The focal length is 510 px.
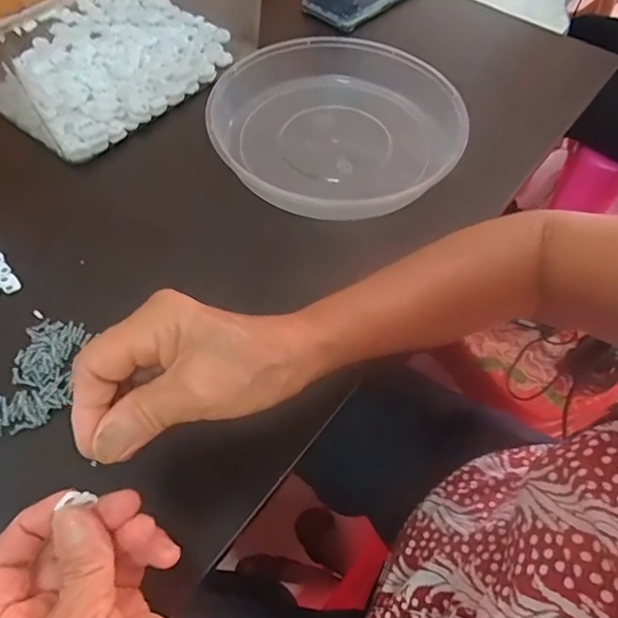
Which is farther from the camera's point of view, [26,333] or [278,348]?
[26,333]

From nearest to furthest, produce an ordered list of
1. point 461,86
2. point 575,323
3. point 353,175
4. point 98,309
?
1. point 575,323
2. point 98,309
3. point 353,175
4. point 461,86

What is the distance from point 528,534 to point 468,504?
12.5cm

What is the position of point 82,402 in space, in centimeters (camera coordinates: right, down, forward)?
(-10.4, 4.3, 23.3)

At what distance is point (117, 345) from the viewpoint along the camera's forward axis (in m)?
0.226

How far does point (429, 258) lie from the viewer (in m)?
0.324

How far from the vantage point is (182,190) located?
445 mm

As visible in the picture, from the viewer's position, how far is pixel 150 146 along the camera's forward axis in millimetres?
489

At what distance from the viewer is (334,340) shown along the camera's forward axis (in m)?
0.264

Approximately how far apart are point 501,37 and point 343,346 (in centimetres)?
56.0

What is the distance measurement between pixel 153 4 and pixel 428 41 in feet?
1.179

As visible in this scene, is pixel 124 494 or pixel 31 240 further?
pixel 31 240

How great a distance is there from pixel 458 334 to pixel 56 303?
299 mm

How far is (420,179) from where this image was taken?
47.7 centimetres

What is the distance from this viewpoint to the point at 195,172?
1.462ft

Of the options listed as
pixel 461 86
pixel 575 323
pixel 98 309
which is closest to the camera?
pixel 575 323

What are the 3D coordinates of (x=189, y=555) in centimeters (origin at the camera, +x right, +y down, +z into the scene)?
(-10.9, 22.4, 46.2)

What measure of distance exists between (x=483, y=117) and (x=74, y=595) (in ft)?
2.414

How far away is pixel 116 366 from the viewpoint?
230 millimetres

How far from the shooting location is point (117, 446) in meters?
0.234

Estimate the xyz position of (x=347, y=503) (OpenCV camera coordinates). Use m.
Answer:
(0.049, 0.246, 0.642)

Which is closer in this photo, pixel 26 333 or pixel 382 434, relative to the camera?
pixel 26 333

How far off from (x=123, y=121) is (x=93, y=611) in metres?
0.430
